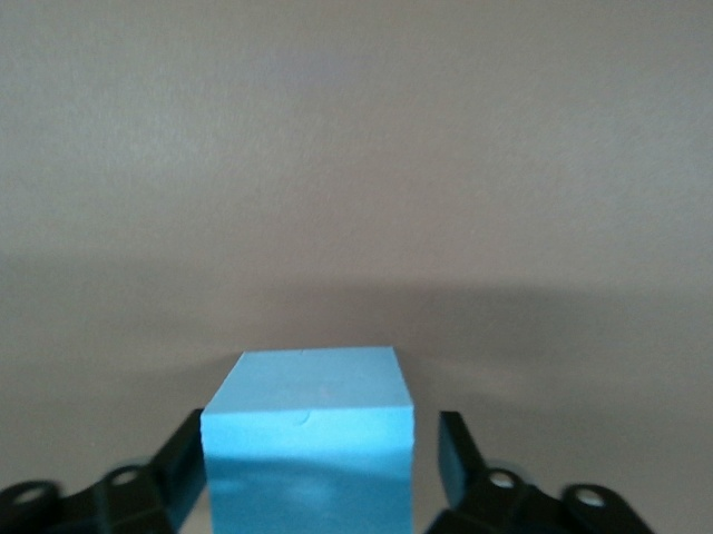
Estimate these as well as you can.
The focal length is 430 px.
Estimate the camera's range to the blue block near column 306, row 445. Round it. Don't use digits. -> twelve centimetres
From the camera, how far is pixel column 630, row 81? Round it. Don't use digits. -> seventeen centimetres
How far are the blue block near column 306, row 445 and pixel column 181, row 58 from each other? Round it. Don't use digits. -> fifteen centimetres
Tell me the distance from the camera to pixel column 523, row 28. Round it. Don't use digits. -> seventeen centimetres
Tell me how far into the scene pixel column 334, row 336 sits, measured from the camera. Round it. Don't use digits. -> eighteen centimetres
Does pixel column 181, row 58 sit beyond the 12 centimetres mark from the camera? Yes or no? -> yes
What's the camera depth reading for pixel column 21, row 22? Round it. Don't use digits. -> sixteen centimetres
I'd like the distance from the camera to pixel column 295, row 208. Round it. Don't use digits. -> seventeen centimetres
